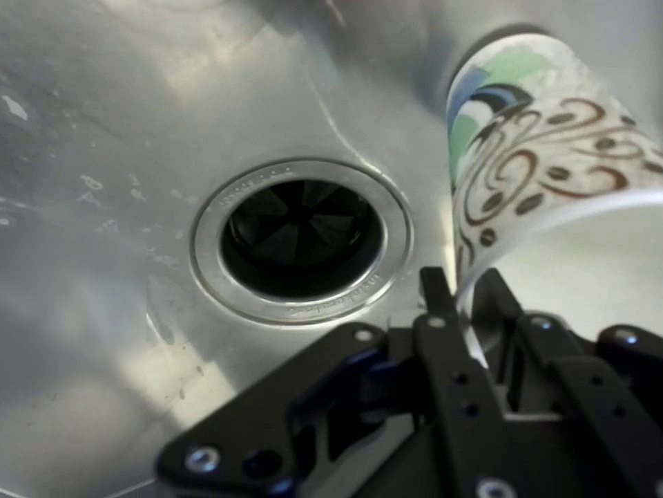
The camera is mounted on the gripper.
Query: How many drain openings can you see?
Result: There is one drain opening.
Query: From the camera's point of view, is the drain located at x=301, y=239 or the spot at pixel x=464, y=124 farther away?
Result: The drain located at x=301, y=239.
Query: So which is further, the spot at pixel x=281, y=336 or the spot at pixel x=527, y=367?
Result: The spot at pixel x=281, y=336.
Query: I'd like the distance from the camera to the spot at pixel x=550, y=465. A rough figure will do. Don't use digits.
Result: Three inches.
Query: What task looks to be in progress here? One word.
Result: Pouring
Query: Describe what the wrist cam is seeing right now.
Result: The black gripper is holding a patterned paper cup by its rim, with the cup tipped on its side. Below it is a shiny metal sink with a round drain that has a dark rubber splash guard. There are a few water spots or marks on the metal to the left.
